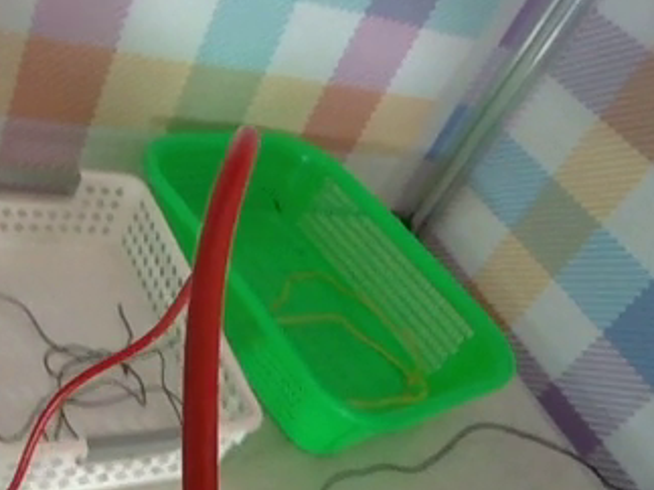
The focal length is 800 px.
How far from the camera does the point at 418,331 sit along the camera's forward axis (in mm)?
851

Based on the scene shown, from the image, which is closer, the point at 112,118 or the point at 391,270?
the point at 112,118

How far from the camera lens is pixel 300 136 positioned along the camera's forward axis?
955 millimetres

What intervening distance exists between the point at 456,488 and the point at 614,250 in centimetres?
35.6

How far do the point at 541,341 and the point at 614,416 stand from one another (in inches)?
4.77

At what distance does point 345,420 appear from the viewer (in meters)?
0.62

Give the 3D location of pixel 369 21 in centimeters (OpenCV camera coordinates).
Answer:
(4.3, -24.2, 88.2)

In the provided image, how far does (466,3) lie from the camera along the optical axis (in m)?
0.93

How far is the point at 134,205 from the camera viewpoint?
74.9cm

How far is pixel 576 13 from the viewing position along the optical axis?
0.98 metres

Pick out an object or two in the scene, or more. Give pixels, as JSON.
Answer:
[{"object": "red cable", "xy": [205, 377]}]

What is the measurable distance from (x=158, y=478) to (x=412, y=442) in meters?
0.28

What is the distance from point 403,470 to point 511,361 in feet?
0.48

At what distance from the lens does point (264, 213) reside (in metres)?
0.94

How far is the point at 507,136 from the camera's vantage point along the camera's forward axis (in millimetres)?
1069

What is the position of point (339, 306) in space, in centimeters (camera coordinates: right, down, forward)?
(1.1, 6.7, 87.8)

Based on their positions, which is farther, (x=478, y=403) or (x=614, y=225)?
(x=614, y=225)

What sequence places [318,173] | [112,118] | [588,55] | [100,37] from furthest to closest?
1. [588,55]
2. [318,173]
3. [112,118]
4. [100,37]
